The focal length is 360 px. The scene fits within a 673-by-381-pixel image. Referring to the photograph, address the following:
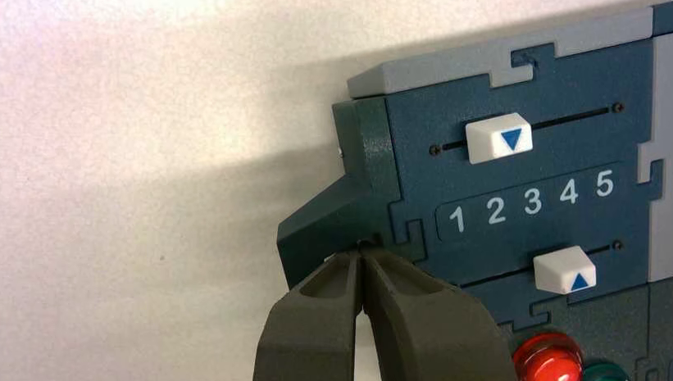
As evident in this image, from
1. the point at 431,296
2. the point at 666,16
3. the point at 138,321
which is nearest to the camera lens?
the point at 431,296

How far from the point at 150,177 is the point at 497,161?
0.470ft

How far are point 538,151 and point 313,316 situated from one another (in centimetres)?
11.1

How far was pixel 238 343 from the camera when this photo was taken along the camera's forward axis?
6.80 inches

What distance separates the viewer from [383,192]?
13.4 centimetres

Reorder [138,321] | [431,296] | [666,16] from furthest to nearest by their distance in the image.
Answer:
[138,321] → [666,16] → [431,296]

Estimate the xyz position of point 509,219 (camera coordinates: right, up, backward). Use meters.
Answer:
(0.070, -0.012, -0.142)

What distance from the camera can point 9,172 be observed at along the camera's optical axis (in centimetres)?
14.5

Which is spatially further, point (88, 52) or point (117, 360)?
point (117, 360)

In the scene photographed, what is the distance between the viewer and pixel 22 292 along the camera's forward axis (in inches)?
6.11

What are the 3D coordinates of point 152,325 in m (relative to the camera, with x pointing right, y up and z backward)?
(-0.087, -0.064, -0.166)

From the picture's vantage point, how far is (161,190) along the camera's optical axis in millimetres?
155

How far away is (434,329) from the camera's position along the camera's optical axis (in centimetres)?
7.3

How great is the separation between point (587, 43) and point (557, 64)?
0.045ft

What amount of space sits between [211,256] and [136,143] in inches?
2.31

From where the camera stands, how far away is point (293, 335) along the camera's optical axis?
2.83 inches

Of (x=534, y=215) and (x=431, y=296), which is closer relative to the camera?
(x=431, y=296)

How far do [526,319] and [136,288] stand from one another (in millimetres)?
175

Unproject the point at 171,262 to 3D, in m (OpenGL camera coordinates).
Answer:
(-0.075, -0.033, -0.161)

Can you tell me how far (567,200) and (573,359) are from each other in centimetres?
7.1

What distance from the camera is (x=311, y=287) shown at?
0.10 metres

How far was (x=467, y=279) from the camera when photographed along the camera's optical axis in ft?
0.48
